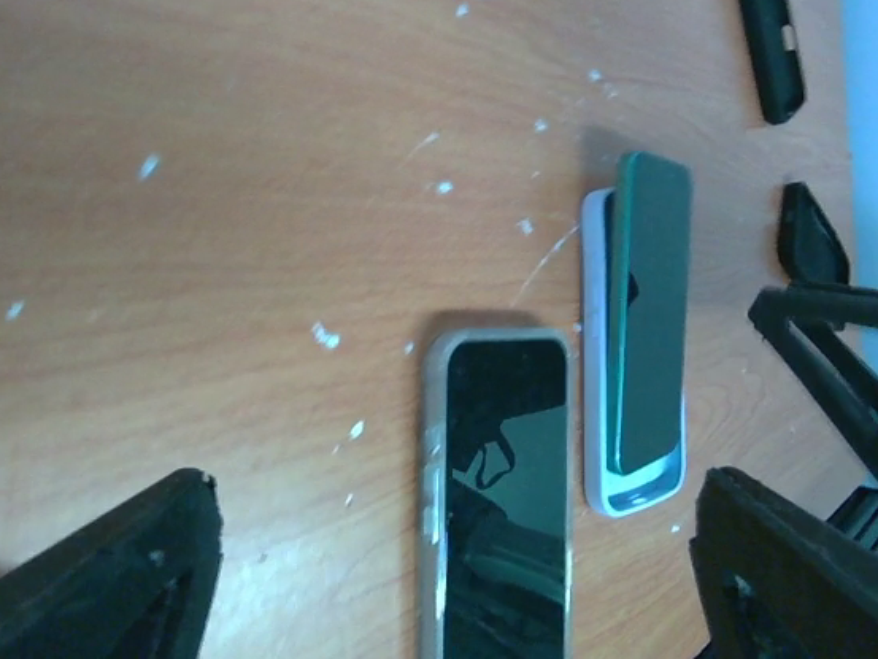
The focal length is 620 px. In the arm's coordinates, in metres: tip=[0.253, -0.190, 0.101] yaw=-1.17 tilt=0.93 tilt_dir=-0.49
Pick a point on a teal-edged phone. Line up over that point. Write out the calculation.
Teal-edged phone: pixel (651, 229)
Going straight down, the gripper lands at: (196, 440)
Offset right in the picture ≈ 0.198 m
Offset up in the picture ≈ 0.077 m
Picture right, in the arm's axes = (cos(yaw), sin(yaw)) = (cos(-1.17), sin(-1.17)) = (0.390, -0.921)
Picture up, in the arm's axes = (-sin(yaw), cos(yaw)) = (0.921, 0.390)
Move = offset right * picture right + offset up * picture up = 0.198 * (0.390, -0.921) + 0.077 * (0.921, 0.390) = (0.148, -0.152) m
Goal = tip + move = (0.253, -0.190) + (0.148, -0.152) = (0.401, -0.342) m
Distance to move = sqrt(0.148^2 + (-0.152)^2) = 0.212 m
Lined up before moving (within 0.02 m)? 0.212 >= 0.02, so no
